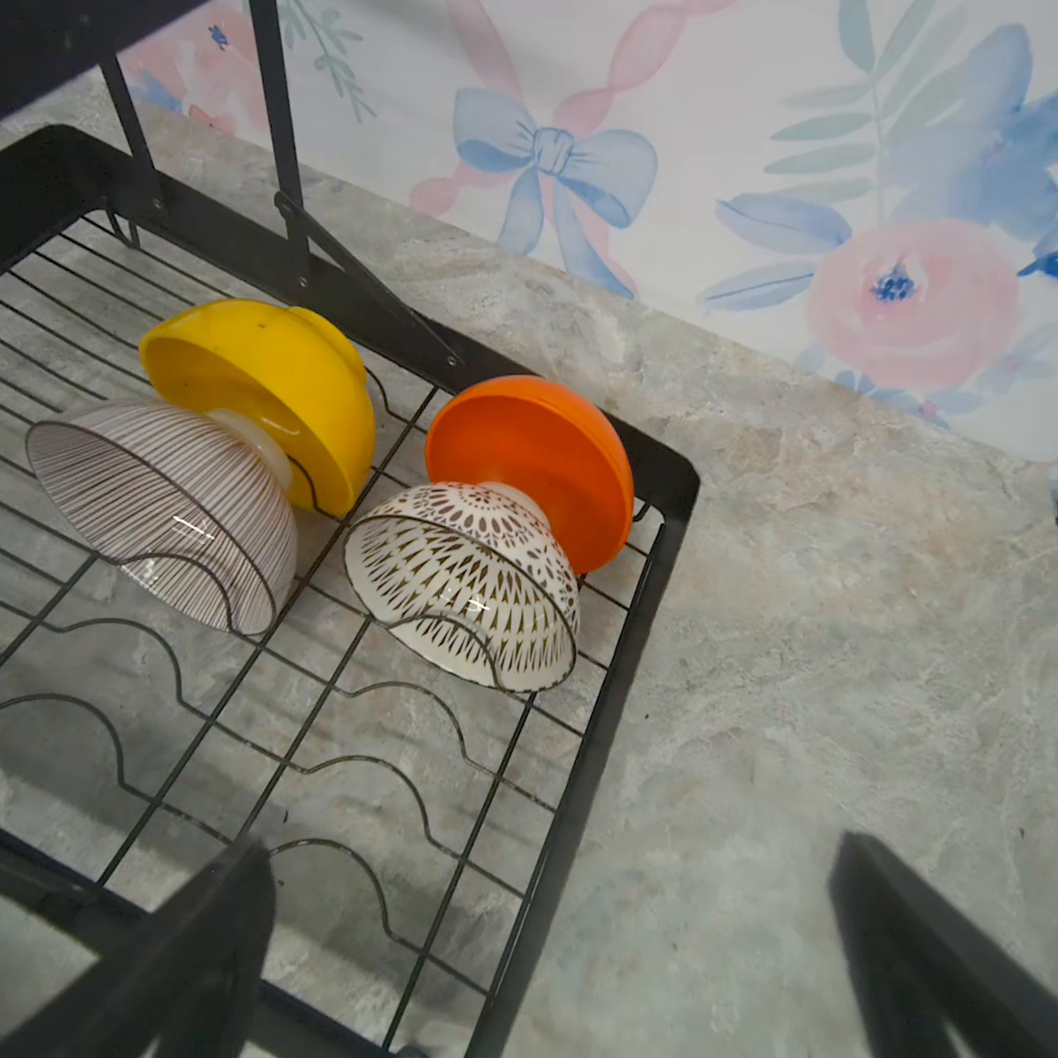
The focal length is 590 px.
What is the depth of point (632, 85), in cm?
36.2
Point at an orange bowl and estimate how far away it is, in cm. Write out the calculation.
Location: (521, 435)
Endpoints: (450, 402), (631, 519)
Span in the image = √((631 - 450)² + (519 - 402)²) = 216 px
True span ≈ 10.3 cm
Depth = focal length · true span / span in the image = 590 · 10.3 / 216 = 28.1 cm
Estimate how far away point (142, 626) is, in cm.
29.2
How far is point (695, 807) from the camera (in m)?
0.318
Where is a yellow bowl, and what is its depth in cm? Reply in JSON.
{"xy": [268, 361], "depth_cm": 24.5}
